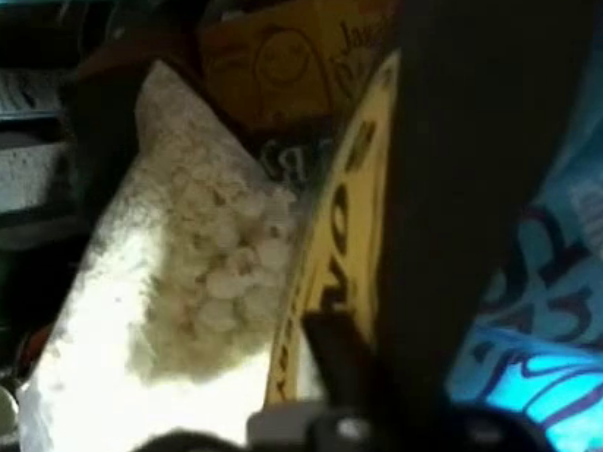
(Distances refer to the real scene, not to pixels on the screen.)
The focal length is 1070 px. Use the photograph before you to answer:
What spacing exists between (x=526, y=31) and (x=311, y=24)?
553 mm

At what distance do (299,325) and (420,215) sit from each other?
40mm

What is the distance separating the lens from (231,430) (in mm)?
484

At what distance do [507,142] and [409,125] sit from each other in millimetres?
14

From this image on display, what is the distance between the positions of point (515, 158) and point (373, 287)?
3.0cm

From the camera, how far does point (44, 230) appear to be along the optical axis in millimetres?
796

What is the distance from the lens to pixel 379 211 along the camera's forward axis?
0.140 metres

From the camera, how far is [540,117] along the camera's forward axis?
0.396 feet

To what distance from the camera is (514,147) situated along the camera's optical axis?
12.3 centimetres

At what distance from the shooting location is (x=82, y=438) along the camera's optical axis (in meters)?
0.489

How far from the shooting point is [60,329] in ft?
1.582

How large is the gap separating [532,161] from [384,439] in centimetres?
3.6

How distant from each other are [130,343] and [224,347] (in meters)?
0.042

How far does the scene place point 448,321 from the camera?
134 mm

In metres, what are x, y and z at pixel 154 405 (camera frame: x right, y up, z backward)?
(-0.067, -0.082, -0.479)

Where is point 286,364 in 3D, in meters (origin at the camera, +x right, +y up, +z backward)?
(-0.003, -0.022, -0.172)

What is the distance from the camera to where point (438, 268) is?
0.133 m

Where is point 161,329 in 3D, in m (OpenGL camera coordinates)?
(-0.063, -0.046, -0.473)
